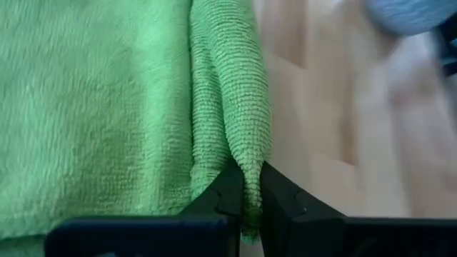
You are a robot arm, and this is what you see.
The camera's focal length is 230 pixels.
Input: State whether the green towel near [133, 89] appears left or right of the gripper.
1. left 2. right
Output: 1.
